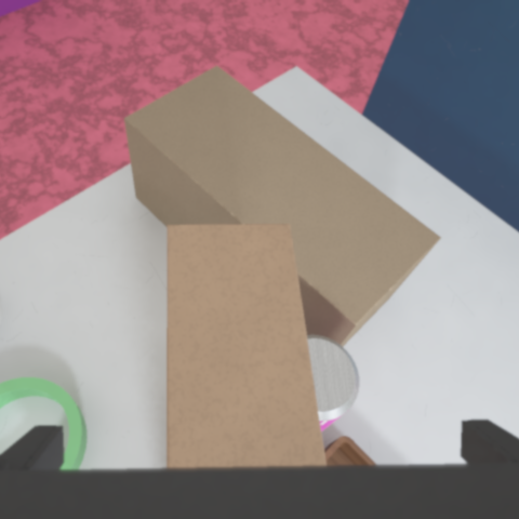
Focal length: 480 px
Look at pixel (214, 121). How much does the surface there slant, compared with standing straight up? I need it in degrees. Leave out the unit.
90
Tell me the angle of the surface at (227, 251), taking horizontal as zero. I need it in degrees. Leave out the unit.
0
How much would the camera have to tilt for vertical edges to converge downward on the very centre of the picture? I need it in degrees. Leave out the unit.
31
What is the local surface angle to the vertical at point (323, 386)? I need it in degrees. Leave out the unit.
90
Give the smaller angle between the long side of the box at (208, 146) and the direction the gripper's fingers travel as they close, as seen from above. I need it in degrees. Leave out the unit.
47
